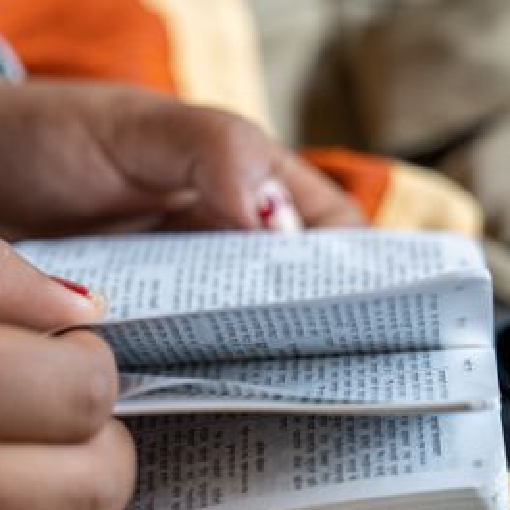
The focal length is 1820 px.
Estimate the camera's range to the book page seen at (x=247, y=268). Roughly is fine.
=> About 0.46 m
